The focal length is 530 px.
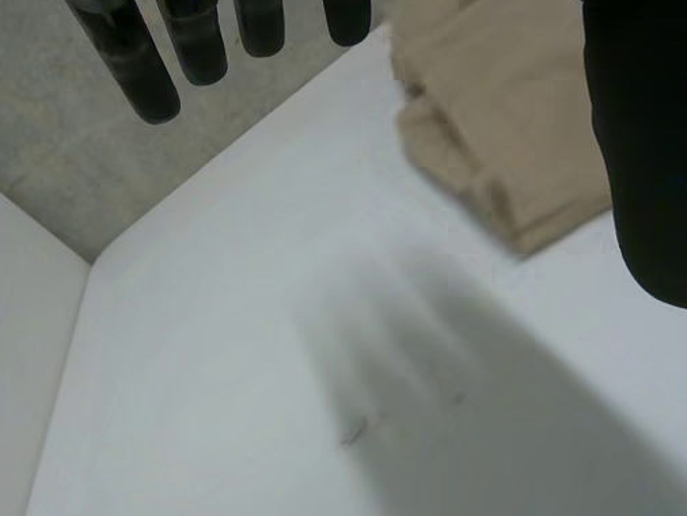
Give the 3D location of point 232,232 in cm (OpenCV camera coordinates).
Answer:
(-11.0, -2.6, 53.6)

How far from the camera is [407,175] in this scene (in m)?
0.414

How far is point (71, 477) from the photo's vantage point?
0.396 meters

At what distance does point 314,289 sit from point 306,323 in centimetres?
3.2

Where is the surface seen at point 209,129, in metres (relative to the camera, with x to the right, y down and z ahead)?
(-0.184, -0.177, 0.734)

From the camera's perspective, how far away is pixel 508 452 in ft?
0.674

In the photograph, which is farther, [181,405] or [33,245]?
[33,245]

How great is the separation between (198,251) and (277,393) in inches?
10.73

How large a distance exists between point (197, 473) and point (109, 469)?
0.332ft

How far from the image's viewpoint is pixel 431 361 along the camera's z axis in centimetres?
26.1

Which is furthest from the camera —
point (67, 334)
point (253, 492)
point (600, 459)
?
point (67, 334)

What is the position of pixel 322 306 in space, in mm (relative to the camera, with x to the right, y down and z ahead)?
(-13, 31, 350)

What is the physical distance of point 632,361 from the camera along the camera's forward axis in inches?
7.91

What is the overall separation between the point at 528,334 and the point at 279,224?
0.968 ft

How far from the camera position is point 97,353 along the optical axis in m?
0.522

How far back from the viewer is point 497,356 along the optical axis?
0.239m

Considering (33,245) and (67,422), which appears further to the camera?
(33,245)

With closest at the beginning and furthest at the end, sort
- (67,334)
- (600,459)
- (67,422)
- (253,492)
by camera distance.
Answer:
1. (600,459)
2. (253,492)
3. (67,422)
4. (67,334)

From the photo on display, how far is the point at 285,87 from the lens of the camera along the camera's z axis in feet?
2.414

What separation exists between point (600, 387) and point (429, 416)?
0.074 metres

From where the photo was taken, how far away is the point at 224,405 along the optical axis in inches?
13.38

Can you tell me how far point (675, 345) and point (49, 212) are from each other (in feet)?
2.456

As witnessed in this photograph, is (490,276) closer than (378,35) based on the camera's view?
Yes
